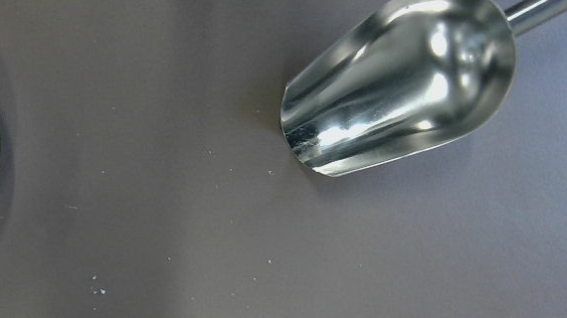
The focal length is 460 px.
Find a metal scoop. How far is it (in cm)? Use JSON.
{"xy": [423, 72], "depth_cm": 29.2}
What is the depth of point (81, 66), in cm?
31.1
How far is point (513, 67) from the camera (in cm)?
27.9
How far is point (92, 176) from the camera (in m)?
0.315
